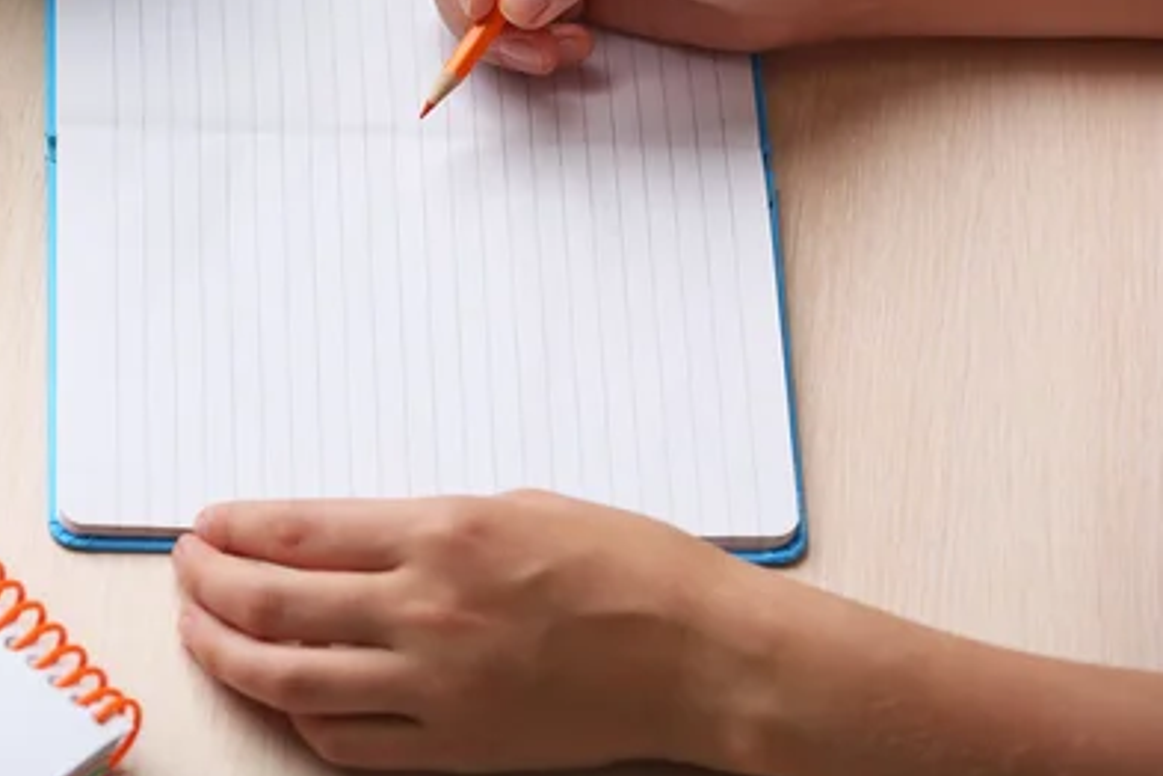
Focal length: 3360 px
<question>Please verify whether the lens is less than 200 cm from the blue notebook cover @ (54,291). Reply YES or NO.</question>
<answer>YES</answer>
<question>Tell me how far into the scene the spot at pixel (750,57) sits, measured from the camera. Answer in cm.</question>
<answer>106.3 cm</answer>
<question>How far are the spot at pixel (1016,330) and the blue notebook cover @ (54,291) from each other? Answer in cm.</question>
<answer>29.2 cm</answer>
<question>What distance is the spot at pixel (871,656) from the camera at? Answer in cm.</question>
<answer>93.1 cm</answer>
<question>What depth does the camera see the spot at pixel (1016,330) at? Answer in cm.</question>
<answer>101.8 cm</answer>
